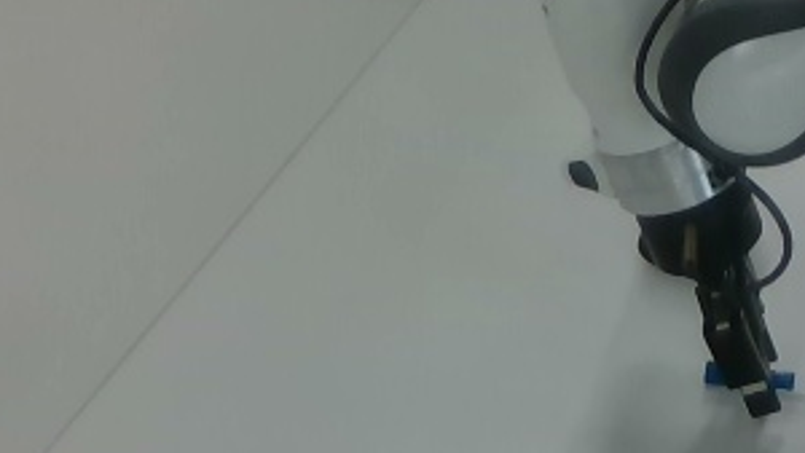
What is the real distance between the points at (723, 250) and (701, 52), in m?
0.203
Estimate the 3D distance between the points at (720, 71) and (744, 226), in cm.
19.9
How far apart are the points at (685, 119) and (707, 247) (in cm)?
16.3
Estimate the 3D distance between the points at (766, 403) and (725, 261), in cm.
11.4
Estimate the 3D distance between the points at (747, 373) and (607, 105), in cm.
20.9
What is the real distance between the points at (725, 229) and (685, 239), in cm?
2.6
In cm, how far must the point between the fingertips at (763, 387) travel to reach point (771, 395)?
3.8
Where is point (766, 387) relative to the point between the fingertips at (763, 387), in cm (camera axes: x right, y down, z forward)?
-0.7, -0.1, -4.1
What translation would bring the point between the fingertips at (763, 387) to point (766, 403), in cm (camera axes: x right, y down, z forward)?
-0.8, 1.0, -4.2
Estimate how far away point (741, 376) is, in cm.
108.0
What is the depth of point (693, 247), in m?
1.051
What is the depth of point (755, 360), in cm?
106.4
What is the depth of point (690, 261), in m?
1.058
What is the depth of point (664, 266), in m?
1.077
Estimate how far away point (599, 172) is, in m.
1.062
